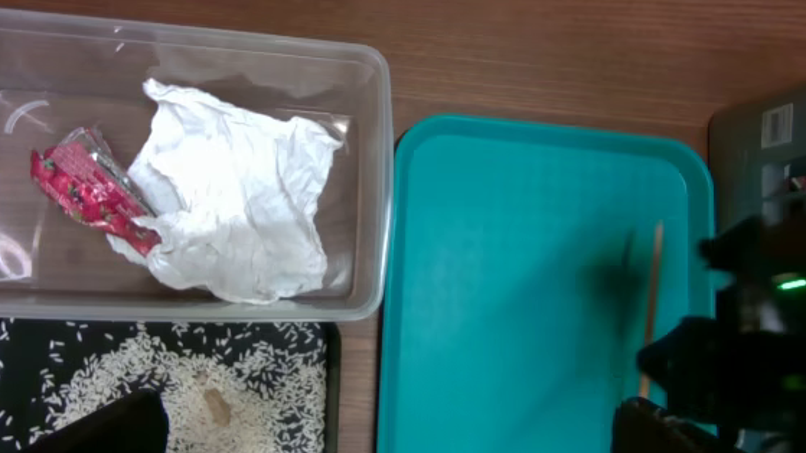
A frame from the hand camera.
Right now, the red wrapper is 0.351 m from the gripper tips.
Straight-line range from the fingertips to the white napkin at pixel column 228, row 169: 0.322 m.
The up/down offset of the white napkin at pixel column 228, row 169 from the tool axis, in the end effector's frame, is 0.035 m down.
